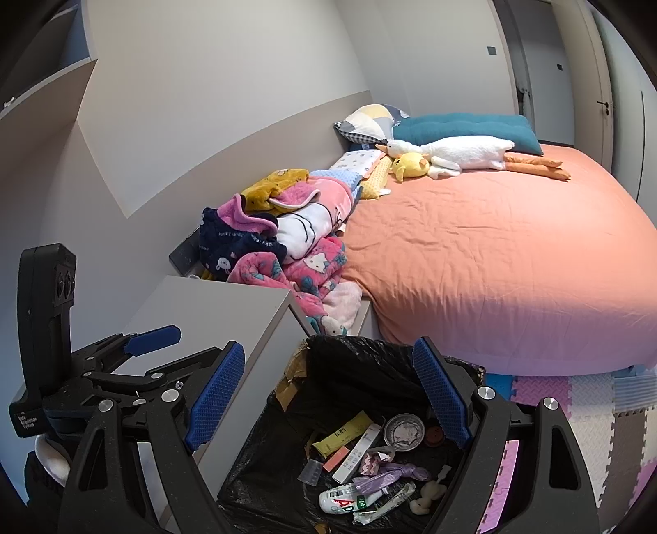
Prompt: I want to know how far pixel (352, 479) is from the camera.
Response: 37.2 centimeters

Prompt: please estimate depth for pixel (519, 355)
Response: 61.7 centimeters

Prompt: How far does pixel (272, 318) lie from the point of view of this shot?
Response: 37.9 centimeters

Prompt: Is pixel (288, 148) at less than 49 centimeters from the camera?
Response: no

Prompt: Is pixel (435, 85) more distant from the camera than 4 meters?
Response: no

